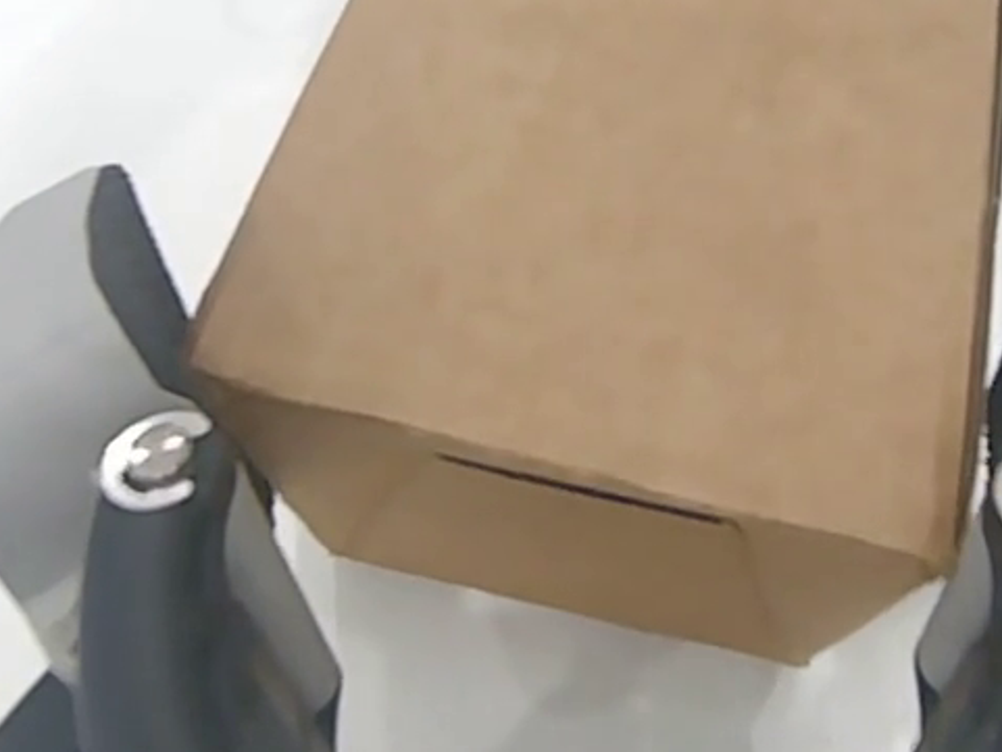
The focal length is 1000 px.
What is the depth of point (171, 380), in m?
0.091
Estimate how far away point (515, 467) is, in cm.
9.6
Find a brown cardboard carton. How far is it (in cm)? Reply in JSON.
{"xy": [596, 292], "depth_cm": 10.1}
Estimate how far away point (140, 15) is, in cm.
23.2
